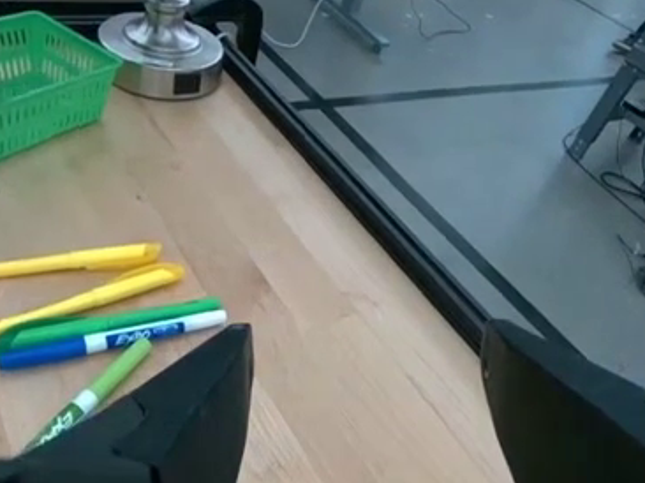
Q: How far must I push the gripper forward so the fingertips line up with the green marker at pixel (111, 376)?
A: Still 0.181 meters.
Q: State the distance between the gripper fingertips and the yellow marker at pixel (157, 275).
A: I'd put it at 0.294 meters.
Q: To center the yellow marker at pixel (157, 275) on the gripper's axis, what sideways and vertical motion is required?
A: Go 0.111 meters to the left and 0.096 meters down.
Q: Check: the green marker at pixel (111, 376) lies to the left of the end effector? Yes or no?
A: Yes
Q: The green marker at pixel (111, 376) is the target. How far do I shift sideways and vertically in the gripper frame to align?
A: The sideways and vertical offset from the gripper's axis to the green marker at pixel (111, 376) is 0.122 meters to the left and 0.127 meters down.
